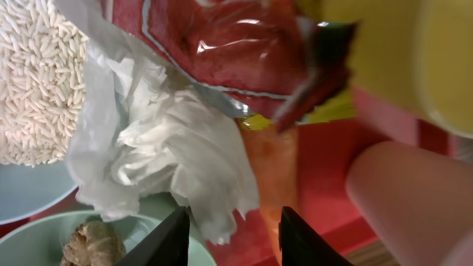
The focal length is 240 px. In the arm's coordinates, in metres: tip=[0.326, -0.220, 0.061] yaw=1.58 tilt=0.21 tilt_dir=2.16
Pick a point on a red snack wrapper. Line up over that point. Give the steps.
Red snack wrapper: pixel (236, 44)
Going straight down, the gripper lands at: (228, 193)
Offset right in the image ≈ -0.002 m
Offset up in the image ≈ 0.065 m
Image right, in the arm's axes = (cos(yaw), sin(yaw)) = (cos(1.58), sin(1.58)) = (-0.009, 1.000)
Image up, in the arm's axes = (-sin(yaw), cos(yaw)) = (-1.000, -0.009)
Move = offset right × image right + offset up × image up = -0.002 × (-0.009, 1.000) + 0.065 × (-1.000, -0.009) = (-0.065, -0.003) m
New position = tip + move = (0.326, -0.220) + (-0.065, -0.003) = (0.261, -0.223) m
Length of the move = √((-0.065)² + (-0.003)²) = 0.065 m
Already lined up (within 0.02 m)? 0.065 ≥ 0.02, so no
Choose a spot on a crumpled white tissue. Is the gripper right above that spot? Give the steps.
Crumpled white tissue: pixel (171, 148)
Going straight down, the gripper lands at: (228, 193)
Offset right in the image ≈ -0.025 m
Offset up in the image ≈ 0.024 m
Image right, in the arm's axes = (cos(yaw), sin(yaw)) = (cos(1.58), sin(1.58)) = (-0.009, 1.000)
Image up, in the arm's axes = (-sin(yaw), cos(yaw)) = (-1.000, -0.009)
Move = offset right × image right + offset up × image up = -0.025 × (-0.009, 1.000) + 0.024 × (-1.000, -0.009) = (-0.024, -0.025) m
New position = tip + move = (0.326, -0.220) + (-0.024, -0.025) = (0.302, -0.245) m
Length of the move = √((-0.024)² + (-0.025)²) = 0.035 m
Lined up (within 0.02 m)? 0.035 ≥ 0.02, so no
